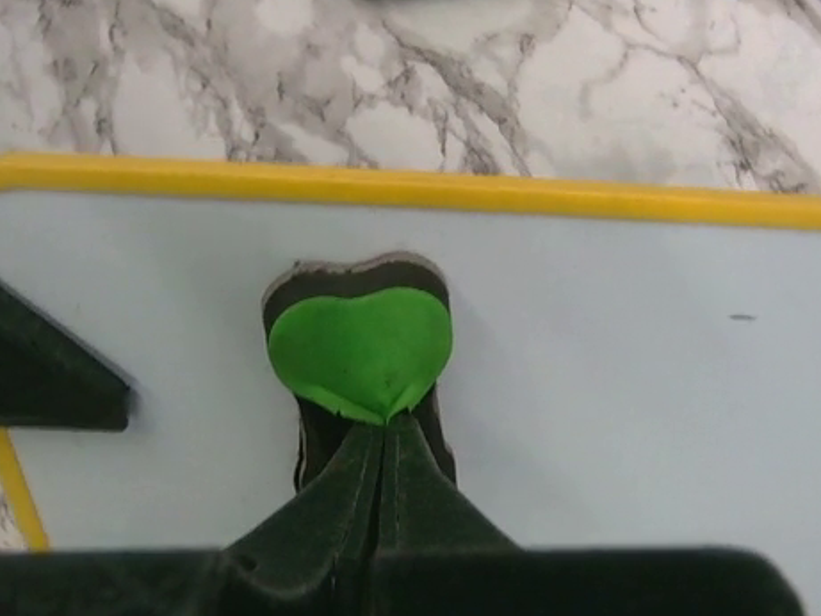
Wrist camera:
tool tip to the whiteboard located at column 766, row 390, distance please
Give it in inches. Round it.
I'd put it at 4 in.

